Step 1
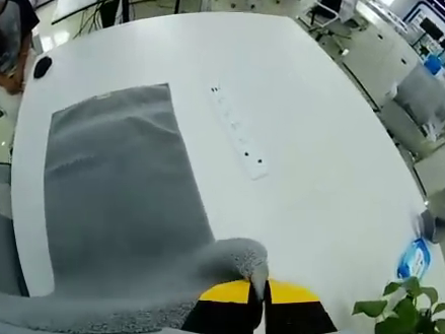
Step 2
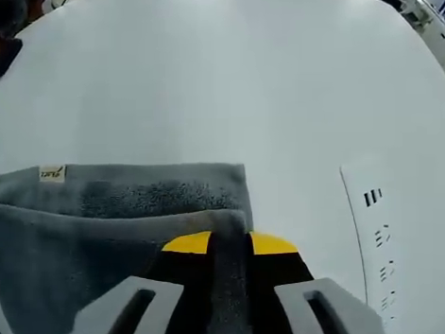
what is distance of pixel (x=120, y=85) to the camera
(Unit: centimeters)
16 centimetres

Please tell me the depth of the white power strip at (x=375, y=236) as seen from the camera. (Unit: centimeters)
14 centimetres

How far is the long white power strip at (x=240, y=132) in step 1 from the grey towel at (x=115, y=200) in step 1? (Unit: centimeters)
31 centimetres

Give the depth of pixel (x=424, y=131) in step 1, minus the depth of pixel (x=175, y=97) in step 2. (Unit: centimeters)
119 centimetres

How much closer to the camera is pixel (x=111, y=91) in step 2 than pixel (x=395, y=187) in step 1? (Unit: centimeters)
36 centimetres

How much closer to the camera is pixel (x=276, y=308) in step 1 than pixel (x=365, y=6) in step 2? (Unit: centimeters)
19 centimetres

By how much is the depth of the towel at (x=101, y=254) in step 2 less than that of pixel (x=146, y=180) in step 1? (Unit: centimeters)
28 centimetres

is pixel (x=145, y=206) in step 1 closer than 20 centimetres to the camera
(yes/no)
no

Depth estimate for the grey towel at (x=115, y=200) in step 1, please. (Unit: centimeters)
37 centimetres

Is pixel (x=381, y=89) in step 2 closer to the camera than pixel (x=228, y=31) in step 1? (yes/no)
yes

